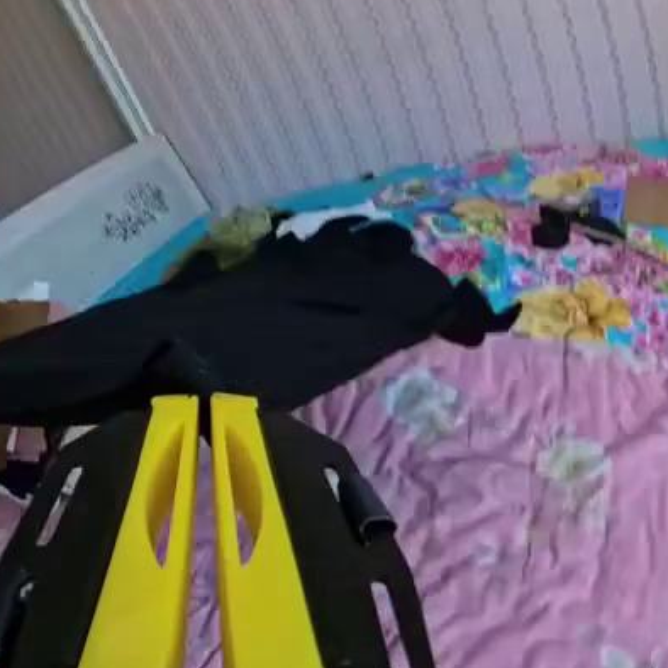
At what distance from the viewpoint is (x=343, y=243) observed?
1173mm

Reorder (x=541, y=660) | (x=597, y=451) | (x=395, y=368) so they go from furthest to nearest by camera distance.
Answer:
(x=395, y=368) > (x=597, y=451) > (x=541, y=660)

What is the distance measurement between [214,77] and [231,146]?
0.982 feet

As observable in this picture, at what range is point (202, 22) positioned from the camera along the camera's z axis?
5.177 feet

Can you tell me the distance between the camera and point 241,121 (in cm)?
180.9

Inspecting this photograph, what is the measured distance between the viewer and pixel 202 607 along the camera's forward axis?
1.612 ft

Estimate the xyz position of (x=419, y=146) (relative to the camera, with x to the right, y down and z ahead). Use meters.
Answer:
(0.327, -0.661, 1.665)

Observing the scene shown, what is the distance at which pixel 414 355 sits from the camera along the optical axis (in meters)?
0.790

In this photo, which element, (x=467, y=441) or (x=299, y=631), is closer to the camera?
(x=299, y=631)

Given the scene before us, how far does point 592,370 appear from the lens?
0.665m

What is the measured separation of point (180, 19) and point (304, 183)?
82.3cm

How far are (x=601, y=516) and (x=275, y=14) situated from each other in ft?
5.682

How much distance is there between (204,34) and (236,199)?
2.337ft

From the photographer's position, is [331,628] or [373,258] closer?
[331,628]

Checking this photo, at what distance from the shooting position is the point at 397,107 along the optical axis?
63.12 inches

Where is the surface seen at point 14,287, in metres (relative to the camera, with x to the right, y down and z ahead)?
(-1.010, -0.180, 1.287)

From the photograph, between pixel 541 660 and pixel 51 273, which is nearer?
pixel 541 660

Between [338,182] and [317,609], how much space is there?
1892mm

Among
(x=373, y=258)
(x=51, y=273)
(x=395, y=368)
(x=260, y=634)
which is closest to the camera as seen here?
(x=260, y=634)

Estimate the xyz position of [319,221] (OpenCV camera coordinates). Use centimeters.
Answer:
(-3.4, -33.4, 141.1)

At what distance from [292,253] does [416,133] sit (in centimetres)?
74.5

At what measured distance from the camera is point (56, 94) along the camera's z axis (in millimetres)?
1624

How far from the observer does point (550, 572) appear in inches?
17.51
